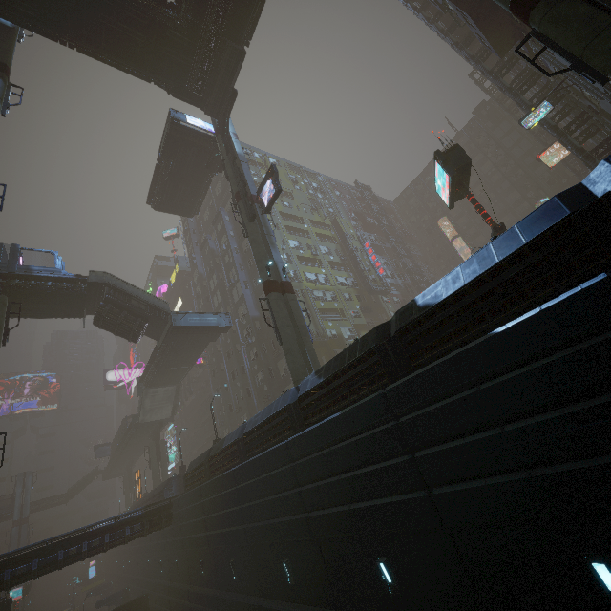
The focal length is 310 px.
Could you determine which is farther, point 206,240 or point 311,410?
point 206,240

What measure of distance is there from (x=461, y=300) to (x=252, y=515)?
1452 cm

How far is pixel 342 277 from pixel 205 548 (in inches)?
1420

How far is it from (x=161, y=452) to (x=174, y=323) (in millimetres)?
28381

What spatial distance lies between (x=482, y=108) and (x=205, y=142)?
61.1m

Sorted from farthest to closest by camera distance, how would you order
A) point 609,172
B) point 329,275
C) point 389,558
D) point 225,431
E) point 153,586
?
1. point 329,275
2. point 225,431
3. point 153,586
4. point 389,558
5. point 609,172

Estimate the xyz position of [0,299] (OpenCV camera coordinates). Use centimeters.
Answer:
(-2086, -42, 2089)

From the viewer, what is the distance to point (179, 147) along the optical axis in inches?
1190

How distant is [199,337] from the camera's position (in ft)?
109

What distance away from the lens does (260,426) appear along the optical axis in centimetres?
1602

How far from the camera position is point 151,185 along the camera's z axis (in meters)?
33.5

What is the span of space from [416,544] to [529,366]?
19.6 ft

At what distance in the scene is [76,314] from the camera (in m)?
28.3

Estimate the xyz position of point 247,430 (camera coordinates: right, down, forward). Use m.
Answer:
(-3.24, 6.99, 17.14)

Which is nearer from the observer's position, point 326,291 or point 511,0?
point 511,0

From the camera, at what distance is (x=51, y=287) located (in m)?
24.8

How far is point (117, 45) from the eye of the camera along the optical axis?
2258cm

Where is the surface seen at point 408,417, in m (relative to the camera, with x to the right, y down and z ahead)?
(2.90, 3.17, 8.63)

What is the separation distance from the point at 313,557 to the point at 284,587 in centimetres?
310

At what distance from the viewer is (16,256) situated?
2438 centimetres

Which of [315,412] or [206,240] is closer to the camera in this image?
[315,412]

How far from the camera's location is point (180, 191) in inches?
1353

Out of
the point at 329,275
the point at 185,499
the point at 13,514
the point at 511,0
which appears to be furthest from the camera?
the point at 13,514
